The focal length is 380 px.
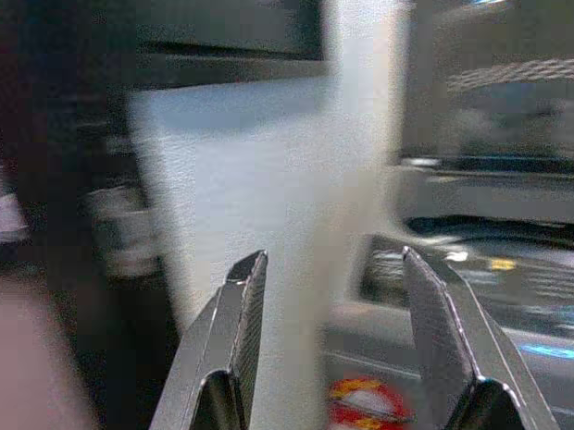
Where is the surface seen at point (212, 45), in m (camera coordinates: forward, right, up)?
(0.397, -0.079, 0.179)

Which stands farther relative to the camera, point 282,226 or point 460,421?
point 282,226

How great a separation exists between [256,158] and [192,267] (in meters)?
0.195

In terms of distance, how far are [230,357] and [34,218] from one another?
10.76 inches

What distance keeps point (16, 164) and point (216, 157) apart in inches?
7.25

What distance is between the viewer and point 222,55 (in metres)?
0.421

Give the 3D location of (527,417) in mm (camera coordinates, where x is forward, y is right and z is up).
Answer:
(61, 39, -33)

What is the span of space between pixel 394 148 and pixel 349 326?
1.317 ft

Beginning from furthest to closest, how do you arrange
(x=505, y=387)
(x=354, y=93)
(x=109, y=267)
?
1. (x=354, y=93)
2. (x=109, y=267)
3. (x=505, y=387)

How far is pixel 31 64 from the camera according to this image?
0.236 meters

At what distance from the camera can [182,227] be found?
1.151 ft

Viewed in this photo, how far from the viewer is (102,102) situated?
257 millimetres

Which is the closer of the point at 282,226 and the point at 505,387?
the point at 505,387

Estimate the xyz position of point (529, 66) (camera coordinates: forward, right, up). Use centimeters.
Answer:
(55.6, 35.9, 22.1)

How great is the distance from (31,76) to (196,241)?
192 mm

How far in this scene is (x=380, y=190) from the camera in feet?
1.824

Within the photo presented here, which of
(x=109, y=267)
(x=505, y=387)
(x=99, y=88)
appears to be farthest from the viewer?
(x=109, y=267)

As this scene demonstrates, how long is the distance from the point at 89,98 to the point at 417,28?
517mm

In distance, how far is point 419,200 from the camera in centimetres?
61.7

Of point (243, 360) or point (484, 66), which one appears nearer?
point (243, 360)

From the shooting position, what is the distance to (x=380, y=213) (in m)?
0.501

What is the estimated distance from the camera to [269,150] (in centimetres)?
55.3

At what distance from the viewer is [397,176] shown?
0.606m
